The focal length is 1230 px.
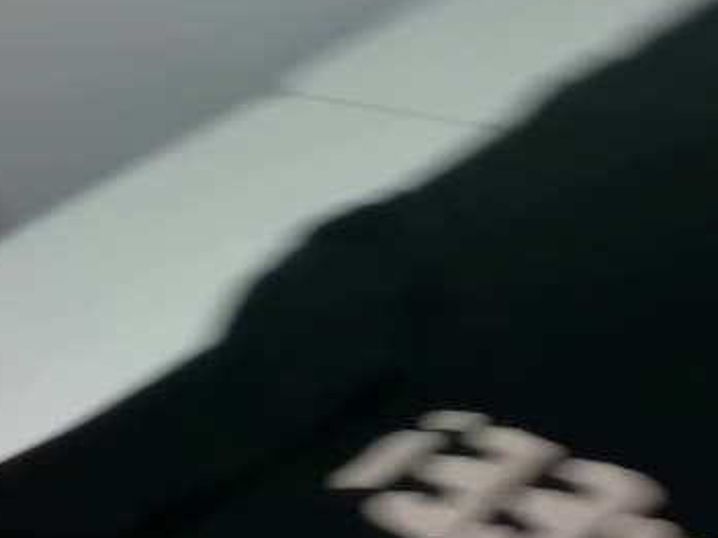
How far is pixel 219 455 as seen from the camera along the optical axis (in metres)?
0.46

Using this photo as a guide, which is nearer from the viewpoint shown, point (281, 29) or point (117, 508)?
point (117, 508)

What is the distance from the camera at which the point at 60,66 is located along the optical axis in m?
0.83

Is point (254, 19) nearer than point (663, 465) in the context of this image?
No

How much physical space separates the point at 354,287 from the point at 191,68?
40.8 centimetres

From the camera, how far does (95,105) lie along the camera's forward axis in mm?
854

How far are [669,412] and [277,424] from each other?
14.7 cm

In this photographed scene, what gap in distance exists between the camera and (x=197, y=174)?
0.73m

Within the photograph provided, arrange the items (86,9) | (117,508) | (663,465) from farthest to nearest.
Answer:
1. (86,9)
2. (117,508)
3. (663,465)

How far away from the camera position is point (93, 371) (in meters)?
0.57

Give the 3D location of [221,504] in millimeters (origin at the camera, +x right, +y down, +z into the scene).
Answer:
(-48, 83, 437)

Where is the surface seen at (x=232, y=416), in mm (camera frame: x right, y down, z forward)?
(-49, 57, 480)

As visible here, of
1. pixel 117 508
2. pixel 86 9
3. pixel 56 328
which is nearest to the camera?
pixel 117 508

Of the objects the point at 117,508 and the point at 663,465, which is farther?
the point at 117,508

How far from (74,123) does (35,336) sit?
0.26 m

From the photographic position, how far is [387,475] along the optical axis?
1.368 feet

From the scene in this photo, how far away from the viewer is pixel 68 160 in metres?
0.85

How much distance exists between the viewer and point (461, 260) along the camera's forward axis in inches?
20.49

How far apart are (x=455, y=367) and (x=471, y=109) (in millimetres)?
238

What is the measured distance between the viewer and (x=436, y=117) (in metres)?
0.67

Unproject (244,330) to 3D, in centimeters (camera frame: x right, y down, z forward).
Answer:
(-4.9, 2.6, 52.9)

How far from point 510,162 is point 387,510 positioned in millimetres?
229

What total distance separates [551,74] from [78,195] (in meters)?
0.31
